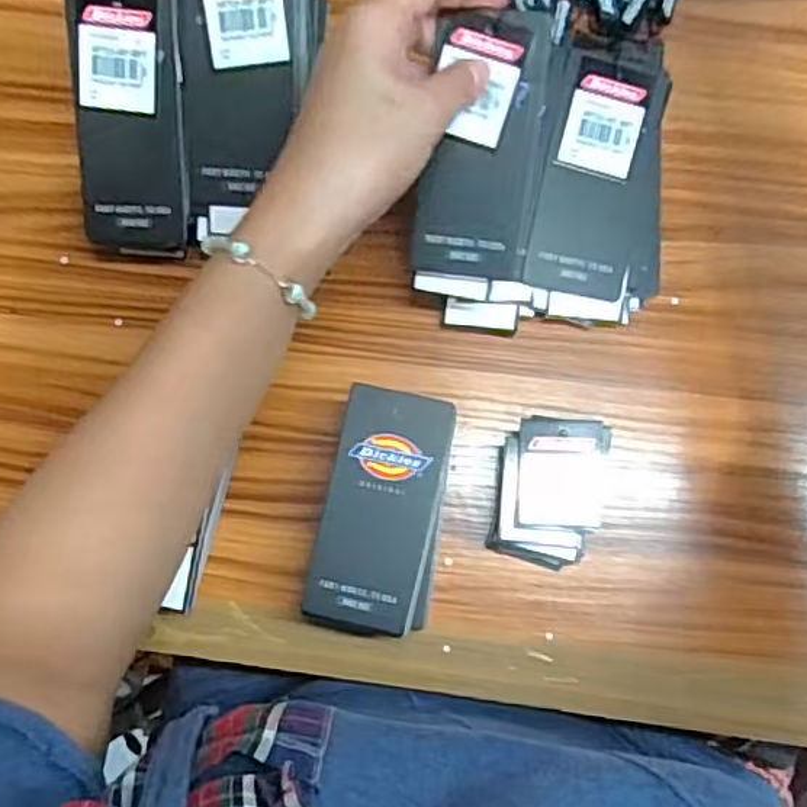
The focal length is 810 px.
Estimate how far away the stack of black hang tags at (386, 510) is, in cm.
39.2
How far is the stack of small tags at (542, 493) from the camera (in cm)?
39.1
